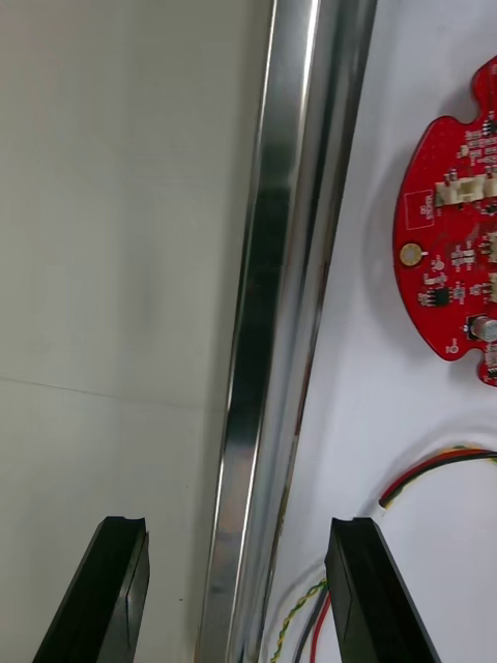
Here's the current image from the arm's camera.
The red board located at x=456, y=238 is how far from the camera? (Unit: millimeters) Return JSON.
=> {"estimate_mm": 107}
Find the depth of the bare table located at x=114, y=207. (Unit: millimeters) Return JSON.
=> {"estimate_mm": 133}
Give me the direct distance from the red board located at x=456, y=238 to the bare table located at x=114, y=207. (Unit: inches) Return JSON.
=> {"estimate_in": 4.0}
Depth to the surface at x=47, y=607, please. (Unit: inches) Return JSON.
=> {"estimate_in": 7.5}
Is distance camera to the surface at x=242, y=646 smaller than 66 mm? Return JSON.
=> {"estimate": false}
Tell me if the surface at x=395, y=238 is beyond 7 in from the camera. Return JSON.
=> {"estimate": false}
